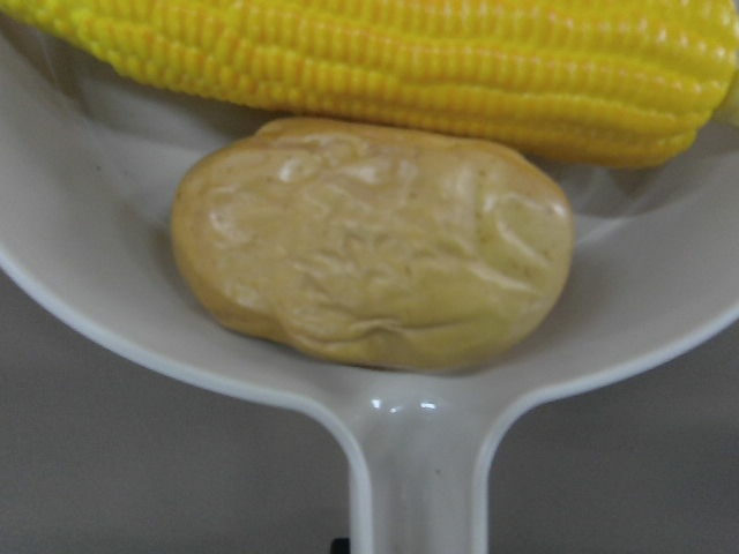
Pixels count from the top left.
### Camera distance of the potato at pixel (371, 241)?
The depth is 12.4 cm.

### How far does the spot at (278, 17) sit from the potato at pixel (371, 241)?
About 5.7 cm.

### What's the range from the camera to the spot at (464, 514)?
About 12.6 cm.

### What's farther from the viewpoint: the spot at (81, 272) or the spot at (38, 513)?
Farther: the spot at (38, 513)

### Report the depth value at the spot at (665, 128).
Around 13.8 cm.

